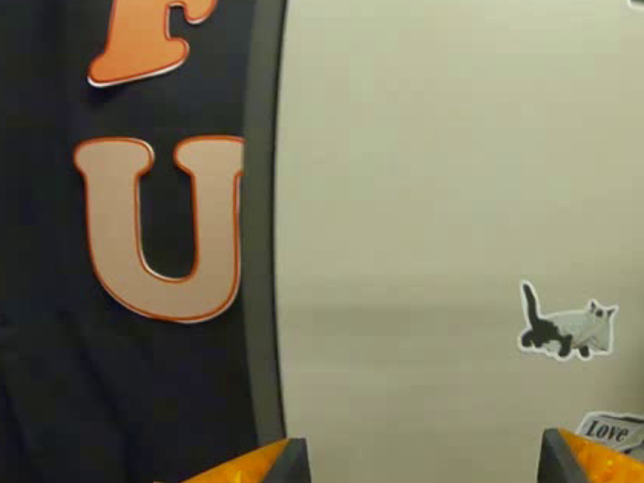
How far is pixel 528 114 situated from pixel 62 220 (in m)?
0.846

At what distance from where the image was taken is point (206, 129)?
778 mm

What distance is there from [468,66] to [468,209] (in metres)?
0.082

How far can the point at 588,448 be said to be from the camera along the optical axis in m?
0.118

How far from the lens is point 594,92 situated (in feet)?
0.694

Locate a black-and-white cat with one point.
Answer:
[569,324]

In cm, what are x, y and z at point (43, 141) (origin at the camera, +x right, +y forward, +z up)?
(-53.8, 80.7, 19.9)

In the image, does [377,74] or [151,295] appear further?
[151,295]

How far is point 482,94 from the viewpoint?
0.222 meters

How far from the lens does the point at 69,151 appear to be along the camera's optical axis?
80.6cm

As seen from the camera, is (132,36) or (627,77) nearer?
(627,77)

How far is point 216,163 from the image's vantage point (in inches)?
30.70

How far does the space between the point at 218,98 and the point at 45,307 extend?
553mm

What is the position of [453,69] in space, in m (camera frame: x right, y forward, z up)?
(0.063, 0.223, 0.097)

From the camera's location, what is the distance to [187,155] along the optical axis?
782 mm

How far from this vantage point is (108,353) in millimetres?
851

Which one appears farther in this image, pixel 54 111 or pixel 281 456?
pixel 54 111

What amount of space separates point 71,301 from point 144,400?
0.251 meters
